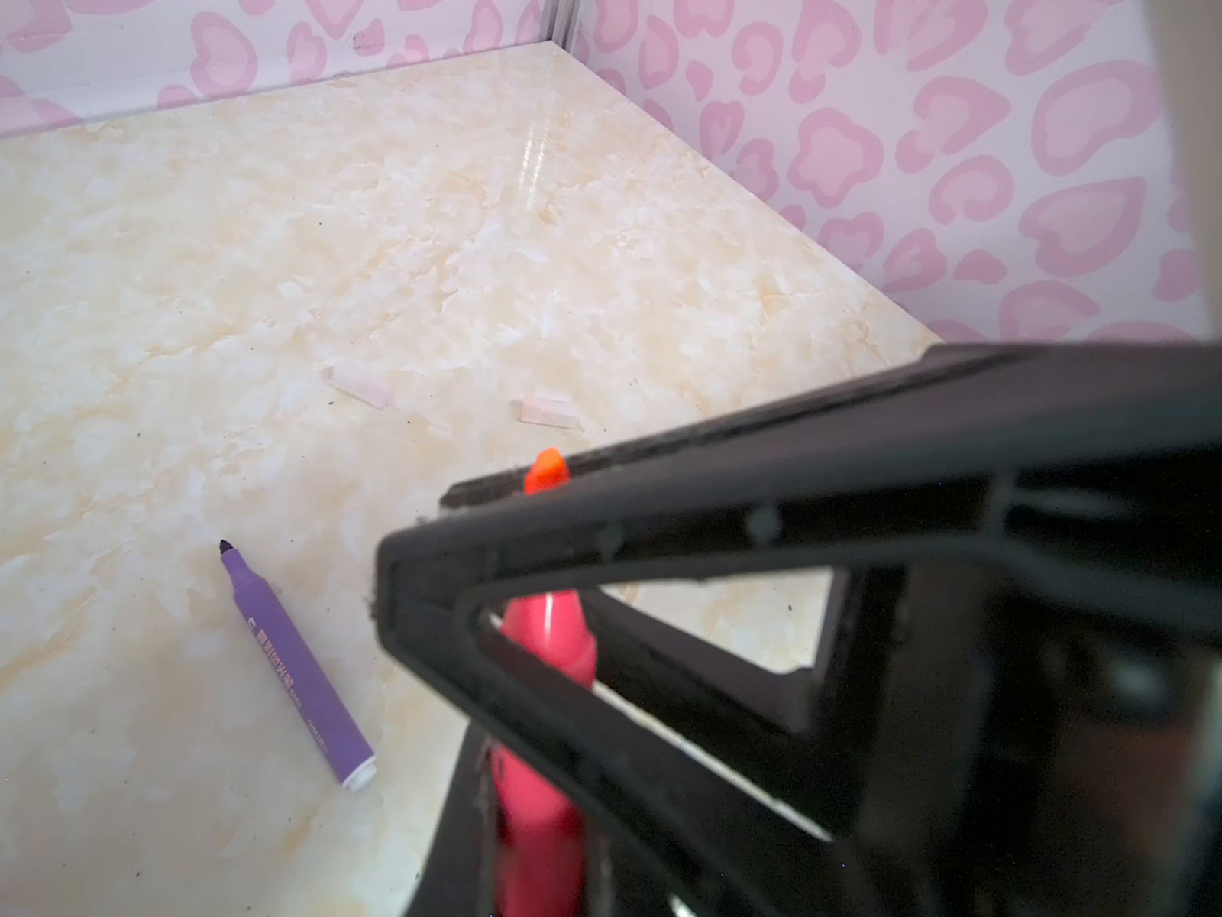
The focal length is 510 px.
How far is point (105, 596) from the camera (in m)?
0.23
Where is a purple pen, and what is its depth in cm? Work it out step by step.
Position in the image: (313, 695)
Endpoints: (223, 540), (365, 783)
Size in the image = √((365 - 223)² + (783 - 540)²) = 281 px
Real size ≈ 12.4 cm
Depth = focal length × real size / size in the image = 510 × 12.4 / 281 = 22.5 cm
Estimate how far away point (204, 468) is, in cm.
27.2
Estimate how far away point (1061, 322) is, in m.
0.47
